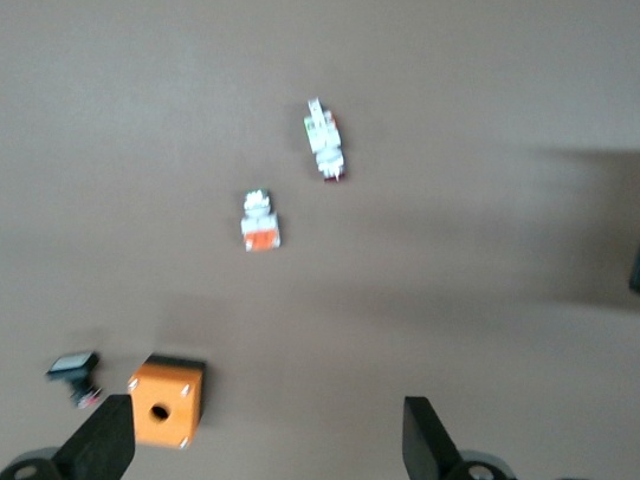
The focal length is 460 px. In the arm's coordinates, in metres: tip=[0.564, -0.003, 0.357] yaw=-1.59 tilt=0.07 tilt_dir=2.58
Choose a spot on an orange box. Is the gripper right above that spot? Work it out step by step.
Orange box: at (166, 388)
Going straight down, the gripper lands at: (300, 255)
Error right in the picture ≈ -0.146 m
Error up in the picture ≈ -0.135 m
Picture right, in the arm's axes = (cos(yaw), sin(yaw)) = (cos(-1.59), sin(-1.59)) = (-0.019, -1.000)
Picture up, in the arm's axes = (-sin(yaw), cos(yaw)) = (1.000, -0.019)
Move = error right × picture right + error up × picture up = -0.146 × (-0.019, -1.000) + (-0.135) × (1.000, -0.019) = (-0.132, 0.149) m
Target = tip + move = (0.564, -0.003) + (-0.132, 0.149) = (0.432, 0.146) m
Distance to move = √((-0.132)² + 0.149²) = 0.199 m
Lined up (within 0.02 m)? 0.199 ≥ 0.02, so no
